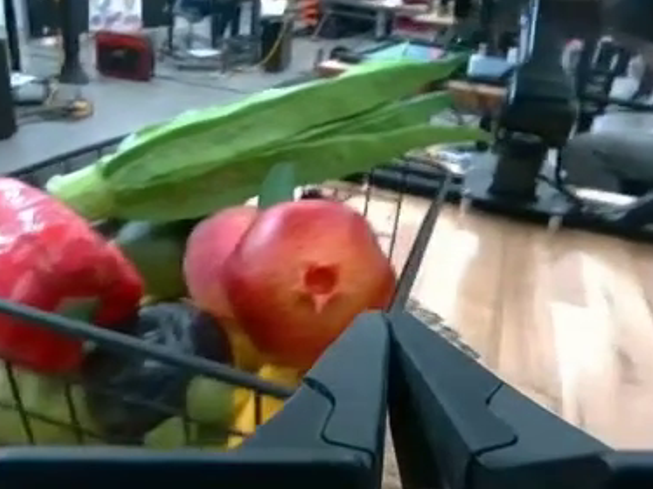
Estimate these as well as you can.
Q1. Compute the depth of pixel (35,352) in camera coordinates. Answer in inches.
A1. Its depth is about 8.4 inches.

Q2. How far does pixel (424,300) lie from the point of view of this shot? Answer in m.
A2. 0.494 meters.

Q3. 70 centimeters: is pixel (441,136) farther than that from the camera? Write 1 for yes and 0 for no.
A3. 0

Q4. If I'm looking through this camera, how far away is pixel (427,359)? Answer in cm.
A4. 8.2 centimeters from the camera.

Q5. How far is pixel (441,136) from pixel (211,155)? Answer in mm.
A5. Just about 166 millimeters.

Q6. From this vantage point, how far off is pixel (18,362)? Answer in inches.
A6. I'd say 8.6 inches.

